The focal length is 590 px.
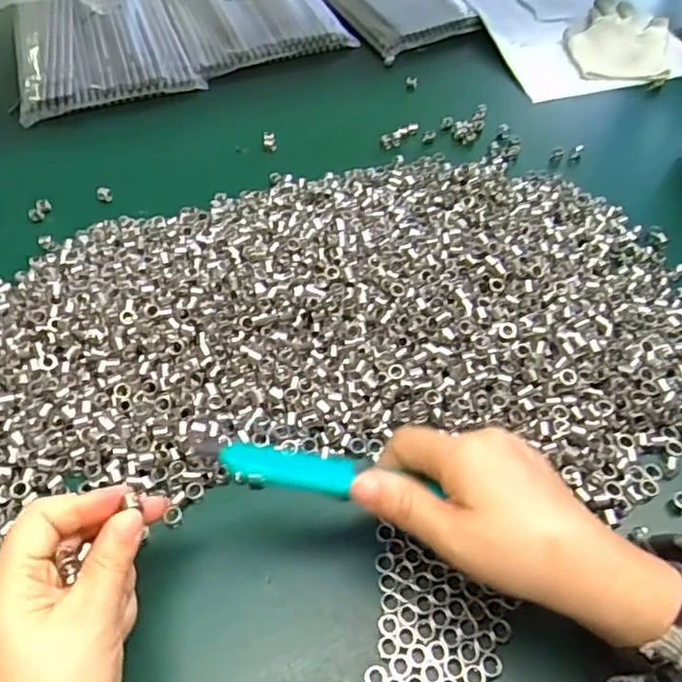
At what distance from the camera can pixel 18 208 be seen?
0.52 meters

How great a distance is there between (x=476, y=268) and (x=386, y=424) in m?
0.14

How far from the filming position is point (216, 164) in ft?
1.81

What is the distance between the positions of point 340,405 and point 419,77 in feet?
1.44

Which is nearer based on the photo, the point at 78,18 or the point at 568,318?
the point at 568,318

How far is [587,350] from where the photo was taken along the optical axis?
0.39m

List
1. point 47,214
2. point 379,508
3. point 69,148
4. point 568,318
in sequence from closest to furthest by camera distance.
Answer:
point 379,508
point 568,318
point 47,214
point 69,148

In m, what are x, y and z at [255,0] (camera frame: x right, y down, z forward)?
(-0.104, -0.415, 0.716)

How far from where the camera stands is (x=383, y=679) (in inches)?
11.45

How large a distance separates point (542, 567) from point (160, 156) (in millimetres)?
488

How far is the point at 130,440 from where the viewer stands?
369mm

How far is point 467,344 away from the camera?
15.59 inches

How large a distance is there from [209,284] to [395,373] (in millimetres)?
145

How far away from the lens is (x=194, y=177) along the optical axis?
543 mm

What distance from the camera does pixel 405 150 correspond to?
55.8 cm

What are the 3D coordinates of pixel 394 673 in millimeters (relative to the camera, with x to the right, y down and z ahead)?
(26, 161, 292)

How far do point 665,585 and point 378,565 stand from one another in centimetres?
13.8

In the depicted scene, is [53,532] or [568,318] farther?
[568,318]

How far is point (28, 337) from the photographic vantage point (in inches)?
15.92

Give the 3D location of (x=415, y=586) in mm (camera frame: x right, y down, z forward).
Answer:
(39, 129, 316)

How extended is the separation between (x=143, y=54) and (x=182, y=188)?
22.3 cm

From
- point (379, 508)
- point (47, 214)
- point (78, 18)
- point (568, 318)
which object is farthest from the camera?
point (78, 18)
